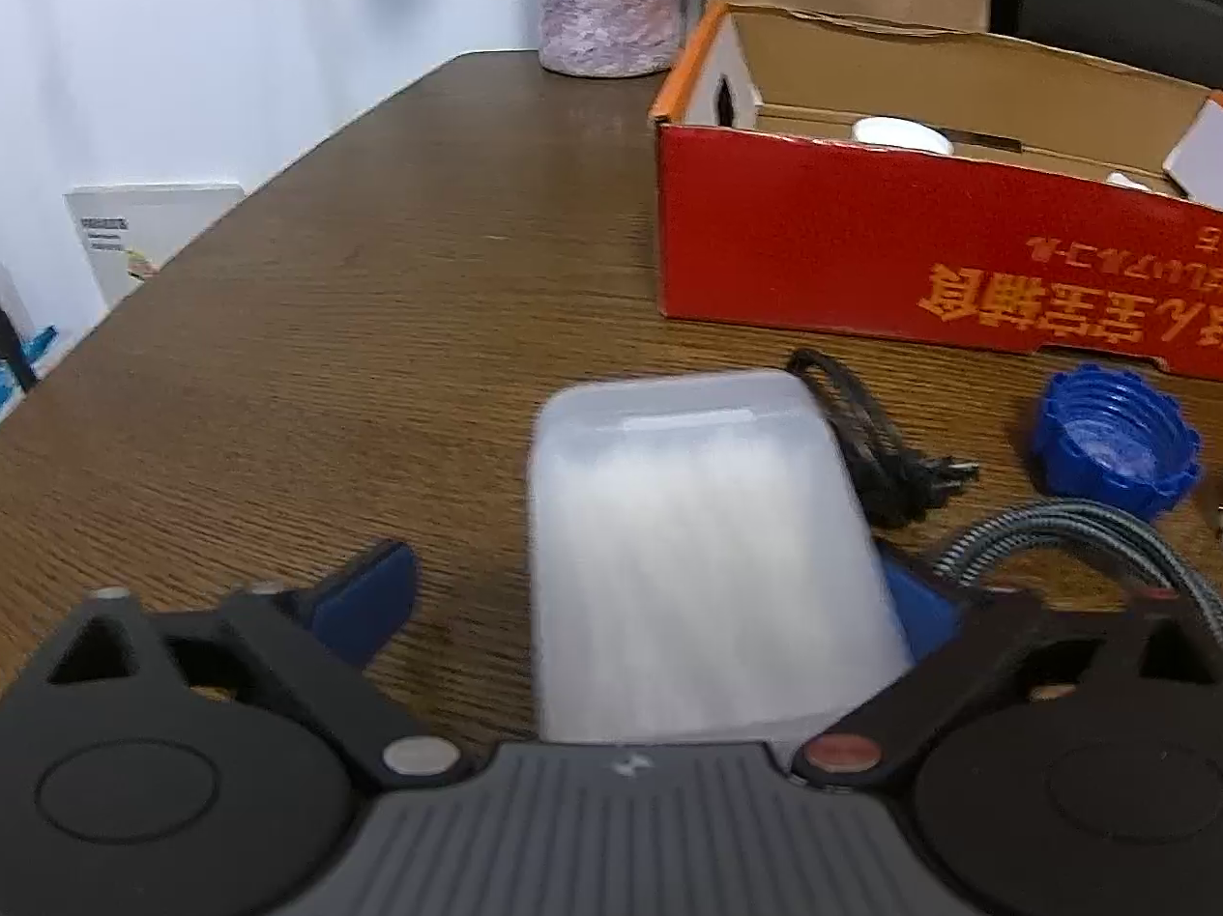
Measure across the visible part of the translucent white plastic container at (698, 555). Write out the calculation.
True size ≈ 6.3 cm
Edges: (528, 565), (877, 553)
Size in the image = √((877 - 528)² + (565 - 553)²) = 349 px
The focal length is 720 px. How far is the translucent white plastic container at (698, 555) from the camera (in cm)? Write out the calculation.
Depth = focal length × true size / size in the image = 720 × 6.3 / 349 = 13.0 cm
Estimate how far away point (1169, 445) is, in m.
0.169
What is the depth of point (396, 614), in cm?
12.2
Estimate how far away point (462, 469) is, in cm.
19.7
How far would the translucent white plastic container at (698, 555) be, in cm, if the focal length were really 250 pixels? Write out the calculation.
Depth = focal length × true size / size in the image = 250 × 6.3 / 349 = 4.5 cm
